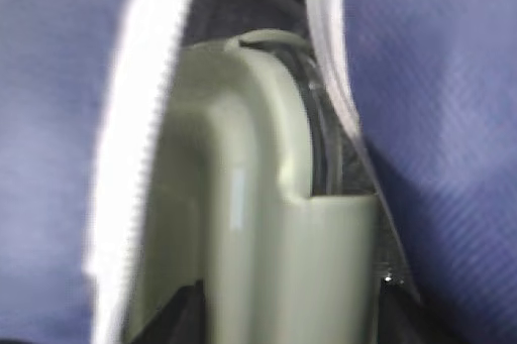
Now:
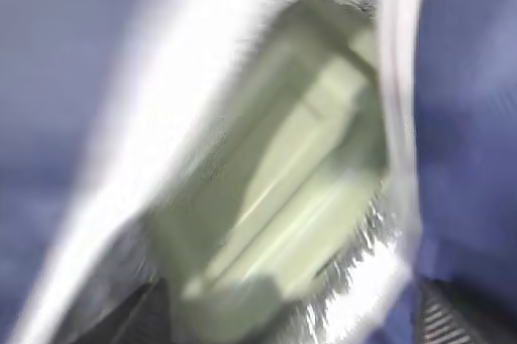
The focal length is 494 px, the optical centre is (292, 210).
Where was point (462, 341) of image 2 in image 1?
on the gripper
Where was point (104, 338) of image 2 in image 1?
on the gripper
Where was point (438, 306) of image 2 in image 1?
on the gripper
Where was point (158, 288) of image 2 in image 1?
on the gripper
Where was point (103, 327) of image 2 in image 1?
on the gripper
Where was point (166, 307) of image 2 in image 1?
on the gripper
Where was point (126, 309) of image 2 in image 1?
on the gripper
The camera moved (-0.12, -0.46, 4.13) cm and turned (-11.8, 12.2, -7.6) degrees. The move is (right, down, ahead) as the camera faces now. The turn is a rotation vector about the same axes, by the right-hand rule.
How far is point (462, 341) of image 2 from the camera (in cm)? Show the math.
Match in image 1: it moves with the camera, so can't triangulate
Depth ≈ 9.2 cm
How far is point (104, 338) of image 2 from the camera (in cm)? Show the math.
Match in image 1: it moves with the camera, so can't triangulate
Depth ≈ 9.0 cm
